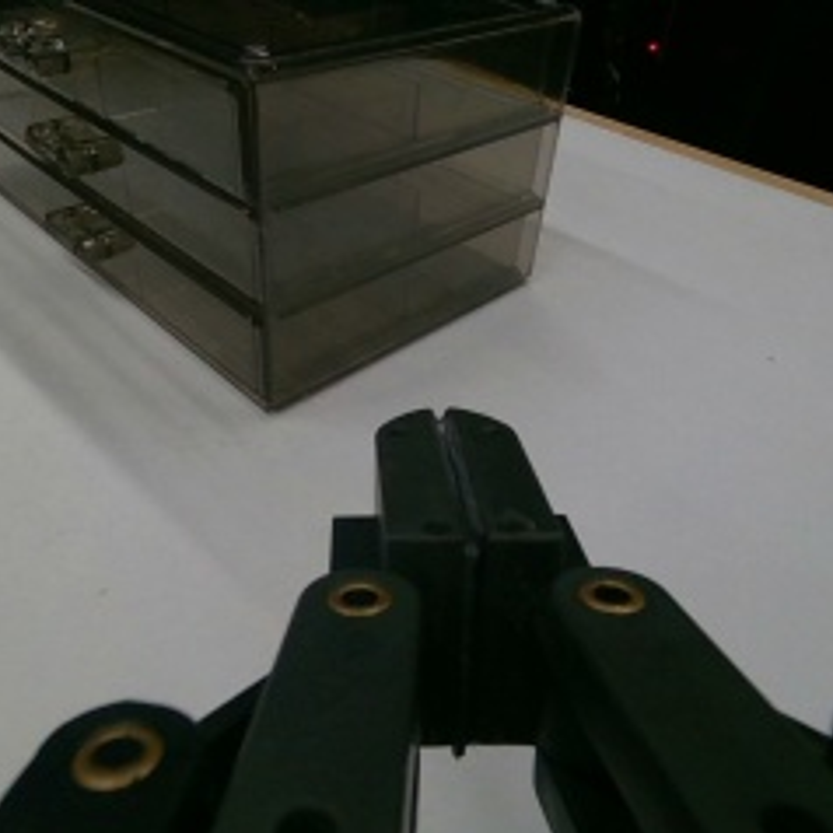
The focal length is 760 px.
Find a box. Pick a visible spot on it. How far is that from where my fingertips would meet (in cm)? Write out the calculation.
Where the fingertips would meet: pixel (436, 464), depth ≈ 11.2 cm
Box: pixel (278, 155), depth ≈ 19.1 cm
Forward = object depth − fingertip depth = 19.1 − 11.2 = 7.9 cm
Right of the fingertips ≈ -3.4 cm
Down from the fingertips ≈ -7.3 cm
Distance = √(forward² + right² + down²) = √(7.9² + (-3.4)² + (-7.3)²) = 11.3 cm
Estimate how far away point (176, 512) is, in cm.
21.1
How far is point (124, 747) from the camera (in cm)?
5.5
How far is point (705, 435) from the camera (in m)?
0.25
